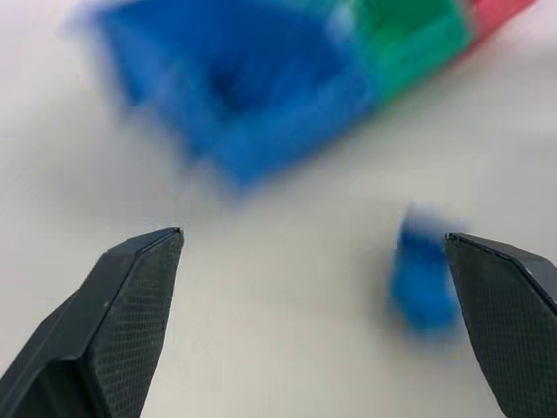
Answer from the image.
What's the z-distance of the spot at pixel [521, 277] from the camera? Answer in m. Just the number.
0.070
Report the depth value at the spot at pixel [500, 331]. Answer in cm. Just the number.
7.5
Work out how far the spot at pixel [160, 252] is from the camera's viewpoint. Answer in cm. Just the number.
8.7
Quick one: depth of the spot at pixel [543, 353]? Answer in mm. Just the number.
64
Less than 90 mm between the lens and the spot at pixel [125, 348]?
yes
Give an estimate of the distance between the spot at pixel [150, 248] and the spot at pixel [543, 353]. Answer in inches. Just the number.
3.0
